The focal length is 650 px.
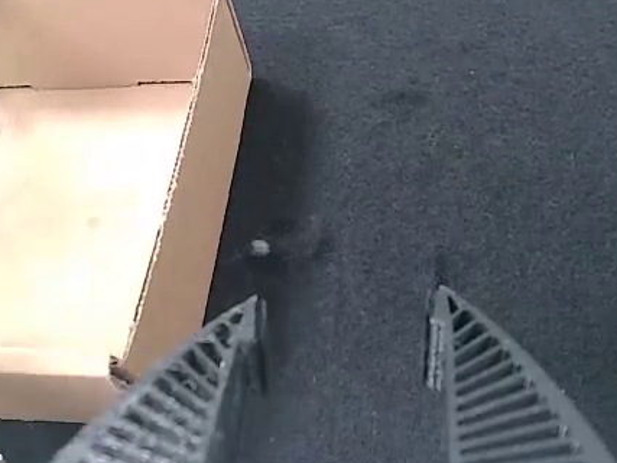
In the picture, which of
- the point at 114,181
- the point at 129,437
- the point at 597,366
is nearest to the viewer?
the point at 129,437

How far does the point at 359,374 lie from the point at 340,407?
1.3 centimetres

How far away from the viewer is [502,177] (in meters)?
0.255

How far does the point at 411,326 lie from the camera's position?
8.99 inches

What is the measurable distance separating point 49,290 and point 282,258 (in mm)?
93

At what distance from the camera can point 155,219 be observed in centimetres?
27.3

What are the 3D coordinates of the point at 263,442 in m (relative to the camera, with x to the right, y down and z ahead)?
(-0.015, 0.070, 0.218)

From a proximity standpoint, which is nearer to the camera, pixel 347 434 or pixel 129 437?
pixel 129 437

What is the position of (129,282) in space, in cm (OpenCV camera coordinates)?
(-7.0, 2.0, 25.9)

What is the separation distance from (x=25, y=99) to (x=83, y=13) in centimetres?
6.5

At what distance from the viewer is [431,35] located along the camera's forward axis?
1.000 ft

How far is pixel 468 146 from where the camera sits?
0.266 m

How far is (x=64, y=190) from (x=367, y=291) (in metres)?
0.143

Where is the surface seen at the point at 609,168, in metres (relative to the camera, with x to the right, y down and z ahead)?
(0.116, -0.024, 0.247)

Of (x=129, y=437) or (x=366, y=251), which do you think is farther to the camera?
(x=366, y=251)

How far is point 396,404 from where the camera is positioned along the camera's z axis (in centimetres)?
21.5

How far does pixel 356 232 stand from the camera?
0.833 feet

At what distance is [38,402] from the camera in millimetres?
211

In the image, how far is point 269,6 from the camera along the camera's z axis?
33.7cm

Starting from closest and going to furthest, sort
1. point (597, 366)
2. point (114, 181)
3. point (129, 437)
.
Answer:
point (129, 437) < point (597, 366) < point (114, 181)

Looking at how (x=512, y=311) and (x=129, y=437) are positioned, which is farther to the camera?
(x=512, y=311)

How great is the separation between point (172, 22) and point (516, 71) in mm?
149

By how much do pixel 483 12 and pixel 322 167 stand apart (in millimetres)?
113
